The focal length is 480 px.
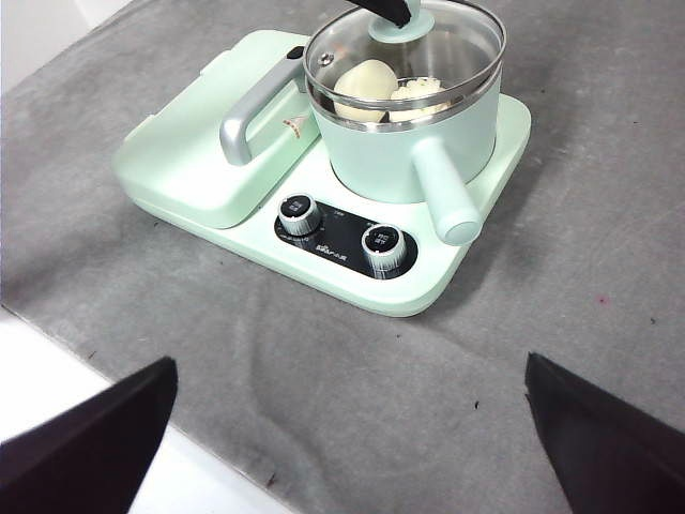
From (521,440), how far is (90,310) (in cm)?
40.8

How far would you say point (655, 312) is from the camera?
369mm

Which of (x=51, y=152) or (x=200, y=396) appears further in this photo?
(x=51, y=152)

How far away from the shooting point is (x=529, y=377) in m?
0.12

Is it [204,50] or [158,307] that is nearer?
[158,307]

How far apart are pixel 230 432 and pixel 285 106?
0.944ft

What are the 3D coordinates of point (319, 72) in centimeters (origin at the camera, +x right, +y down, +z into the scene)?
(-2.6, -15.1, 39.9)

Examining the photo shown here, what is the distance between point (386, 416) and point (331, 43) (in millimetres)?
305

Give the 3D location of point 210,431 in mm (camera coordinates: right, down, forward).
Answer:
(-111, 138, 381)

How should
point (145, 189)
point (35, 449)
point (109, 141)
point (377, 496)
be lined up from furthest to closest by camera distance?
point (109, 141)
point (145, 189)
point (377, 496)
point (35, 449)

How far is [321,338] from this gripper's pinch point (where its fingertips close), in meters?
0.29

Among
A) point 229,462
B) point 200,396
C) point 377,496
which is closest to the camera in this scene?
point 377,496

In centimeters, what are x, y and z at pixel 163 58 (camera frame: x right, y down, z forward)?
(-29.3, -30.7, 75.6)

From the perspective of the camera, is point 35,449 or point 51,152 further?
point 51,152

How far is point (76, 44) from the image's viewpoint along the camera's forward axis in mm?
845

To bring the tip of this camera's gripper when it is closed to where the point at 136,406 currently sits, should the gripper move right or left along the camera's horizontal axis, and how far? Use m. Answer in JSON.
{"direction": "left", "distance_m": 0.046}

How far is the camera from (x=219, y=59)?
0.56 m

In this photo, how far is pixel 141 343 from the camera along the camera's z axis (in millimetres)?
444

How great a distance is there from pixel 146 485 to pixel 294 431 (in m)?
0.12

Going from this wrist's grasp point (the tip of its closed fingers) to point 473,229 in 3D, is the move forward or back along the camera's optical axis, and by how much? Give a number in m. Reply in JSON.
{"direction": "forward", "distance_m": 0.194}

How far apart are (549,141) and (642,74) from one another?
5.67 inches

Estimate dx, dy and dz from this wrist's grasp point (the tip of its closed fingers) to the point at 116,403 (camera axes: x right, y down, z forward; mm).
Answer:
(-48, 0, -27)

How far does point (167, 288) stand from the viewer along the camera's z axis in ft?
1.56

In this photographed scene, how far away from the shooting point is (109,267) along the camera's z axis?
0.51 m

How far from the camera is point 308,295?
0.44 metres

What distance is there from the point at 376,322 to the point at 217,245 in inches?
7.62

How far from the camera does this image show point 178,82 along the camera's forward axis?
2.306 ft
